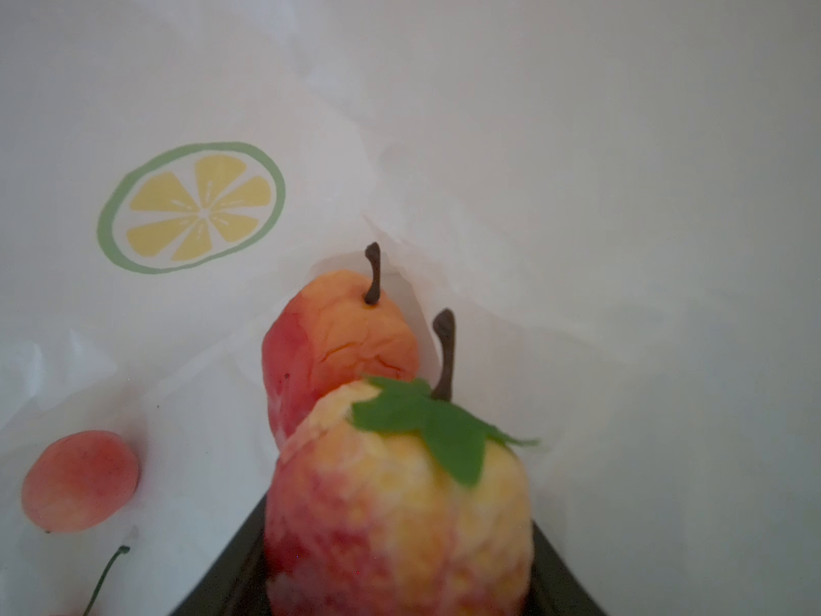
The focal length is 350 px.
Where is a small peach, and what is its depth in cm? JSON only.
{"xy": [80, 479], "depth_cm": 14.0}
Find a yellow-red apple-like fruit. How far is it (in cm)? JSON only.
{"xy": [395, 496], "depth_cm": 6.1}
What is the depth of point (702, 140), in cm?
13.4
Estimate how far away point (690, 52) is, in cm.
14.4
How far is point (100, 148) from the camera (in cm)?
25.0
